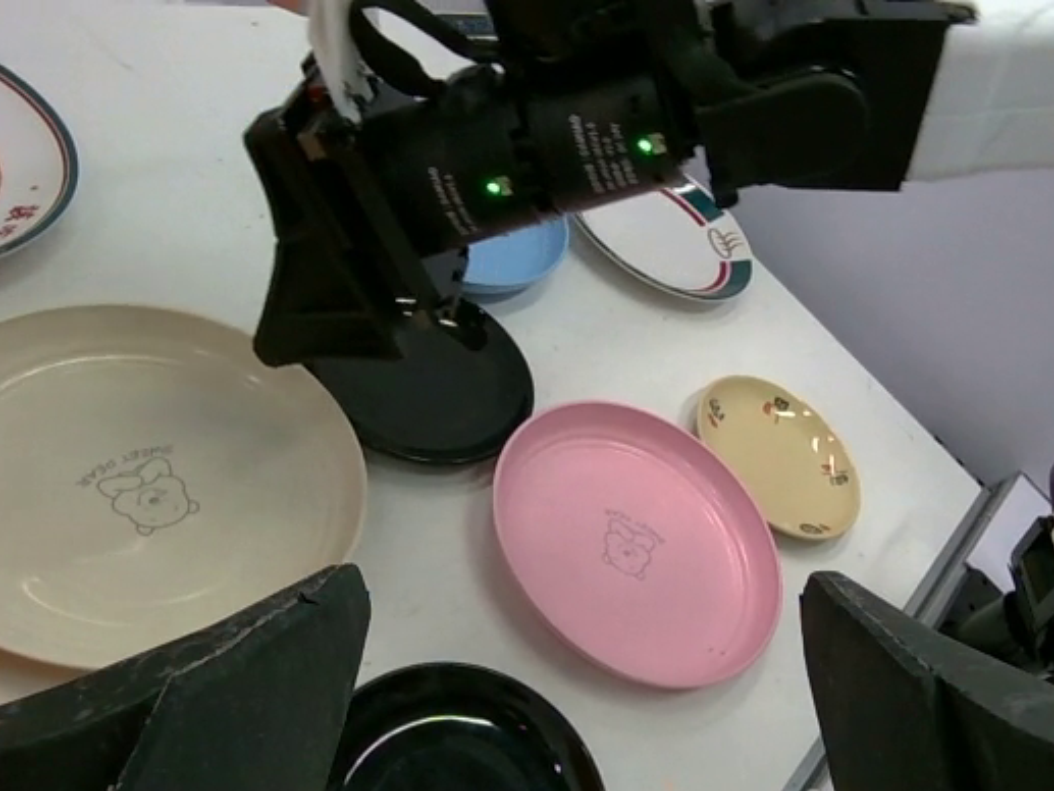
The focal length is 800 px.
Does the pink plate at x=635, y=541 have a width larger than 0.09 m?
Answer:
Yep
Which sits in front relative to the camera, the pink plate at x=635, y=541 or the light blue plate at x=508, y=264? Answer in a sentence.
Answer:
Depth-wise, of the pink plate at x=635, y=541 and the light blue plate at x=508, y=264, the nearer is the pink plate.
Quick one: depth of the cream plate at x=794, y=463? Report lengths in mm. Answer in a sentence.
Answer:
Relative to the camera, the cream plate at x=794, y=463 sits at a depth of 632 mm.
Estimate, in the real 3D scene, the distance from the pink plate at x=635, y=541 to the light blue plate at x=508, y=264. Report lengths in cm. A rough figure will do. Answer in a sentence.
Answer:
Measured in 3D, the distance from the pink plate at x=635, y=541 to the light blue plate at x=508, y=264 is 24 cm.
